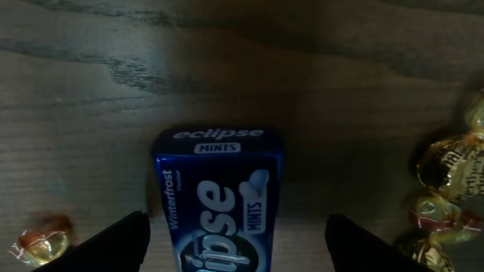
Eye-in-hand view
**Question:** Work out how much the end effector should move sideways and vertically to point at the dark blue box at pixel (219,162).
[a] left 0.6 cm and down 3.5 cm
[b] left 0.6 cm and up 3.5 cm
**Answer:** [b] left 0.6 cm and up 3.5 cm

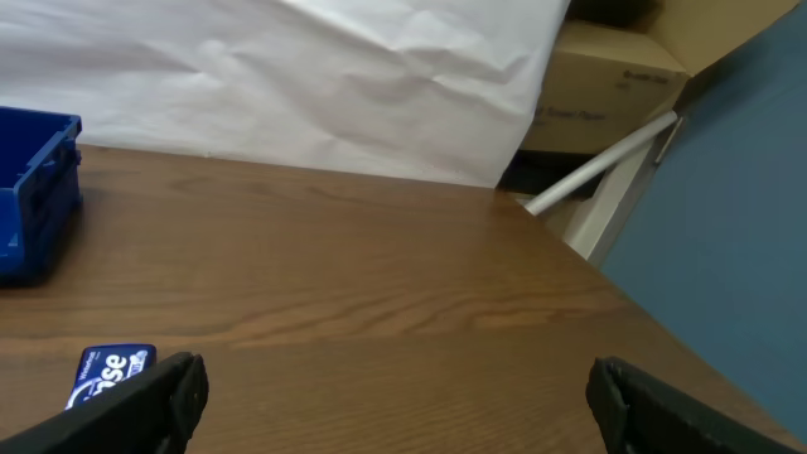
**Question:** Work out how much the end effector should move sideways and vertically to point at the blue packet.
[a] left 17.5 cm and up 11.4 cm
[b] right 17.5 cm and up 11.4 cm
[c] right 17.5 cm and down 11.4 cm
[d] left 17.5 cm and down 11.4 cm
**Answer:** [d] left 17.5 cm and down 11.4 cm

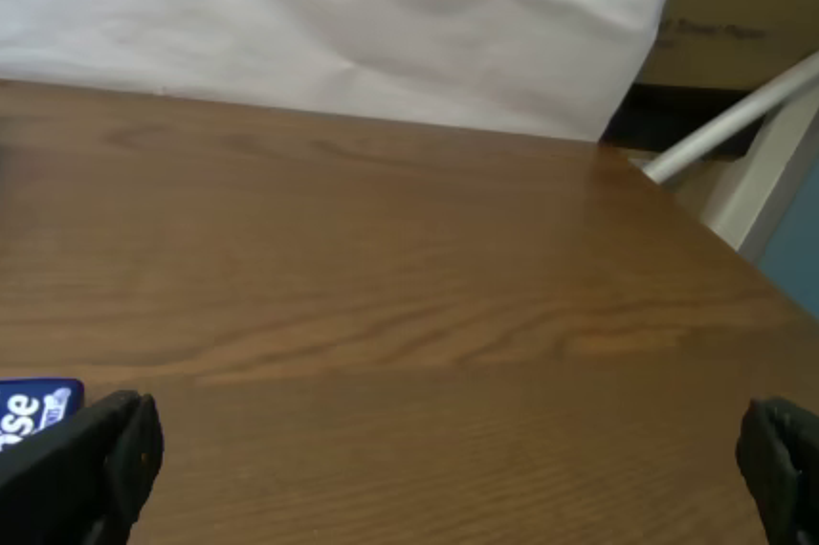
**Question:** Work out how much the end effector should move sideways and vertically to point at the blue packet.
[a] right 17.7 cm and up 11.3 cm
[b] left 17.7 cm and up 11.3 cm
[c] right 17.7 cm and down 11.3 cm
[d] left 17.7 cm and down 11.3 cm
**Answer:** [d] left 17.7 cm and down 11.3 cm

